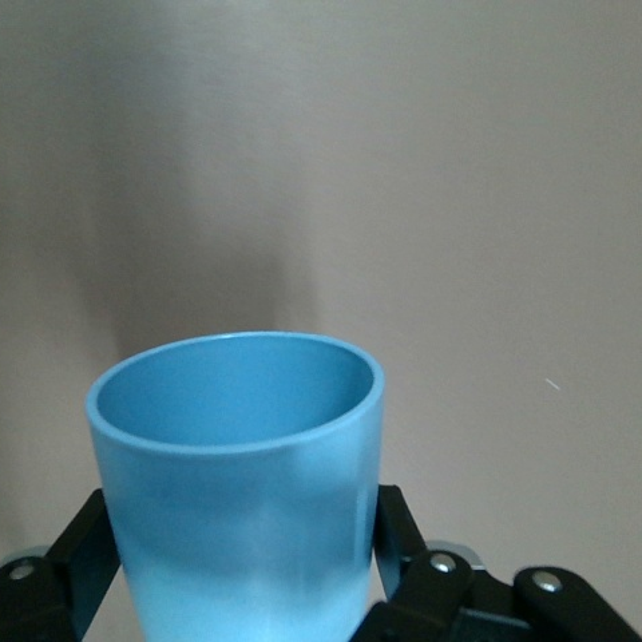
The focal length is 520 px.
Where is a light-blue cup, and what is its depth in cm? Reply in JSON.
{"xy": [206, 518], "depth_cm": 11.3}
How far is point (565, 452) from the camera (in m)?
0.259
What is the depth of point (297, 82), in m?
0.230
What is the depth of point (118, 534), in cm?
12.9
